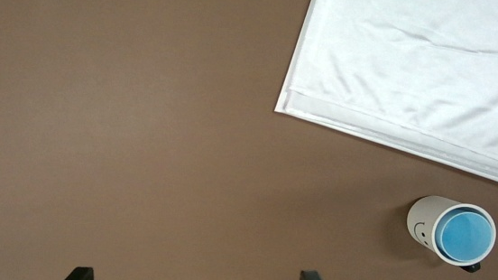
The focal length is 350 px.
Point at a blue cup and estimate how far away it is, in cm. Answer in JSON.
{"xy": [464, 232], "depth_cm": 51.7}
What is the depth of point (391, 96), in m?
0.586
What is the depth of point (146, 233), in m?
0.617
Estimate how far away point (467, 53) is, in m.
0.578
